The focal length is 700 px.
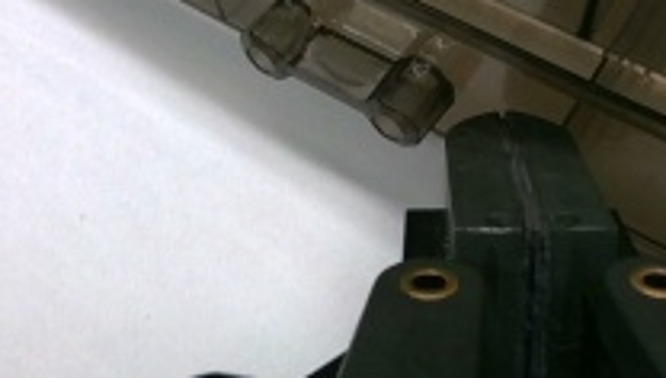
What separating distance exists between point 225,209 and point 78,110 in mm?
38

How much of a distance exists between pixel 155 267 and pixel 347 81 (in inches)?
1.73

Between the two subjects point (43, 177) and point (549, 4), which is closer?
point (549, 4)

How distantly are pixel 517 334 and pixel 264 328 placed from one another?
52mm

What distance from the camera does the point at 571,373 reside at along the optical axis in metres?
0.07

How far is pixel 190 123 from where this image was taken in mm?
134

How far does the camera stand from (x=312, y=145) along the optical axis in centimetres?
12.8

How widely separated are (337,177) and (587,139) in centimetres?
4.9

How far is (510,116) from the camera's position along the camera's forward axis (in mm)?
91

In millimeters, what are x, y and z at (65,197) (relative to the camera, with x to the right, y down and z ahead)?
(-46, 1, 130)

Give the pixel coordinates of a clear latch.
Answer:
(347, 65)

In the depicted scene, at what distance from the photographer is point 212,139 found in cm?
13.2

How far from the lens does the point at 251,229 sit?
0.12 m

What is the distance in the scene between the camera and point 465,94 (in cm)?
9.5

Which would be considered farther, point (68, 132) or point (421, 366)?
point (68, 132)

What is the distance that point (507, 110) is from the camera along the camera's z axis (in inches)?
3.63

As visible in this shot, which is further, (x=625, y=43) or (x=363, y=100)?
(x=363, y=100)

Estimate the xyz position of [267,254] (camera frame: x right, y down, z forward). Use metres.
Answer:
(-0.010, 0.011, 0.119)
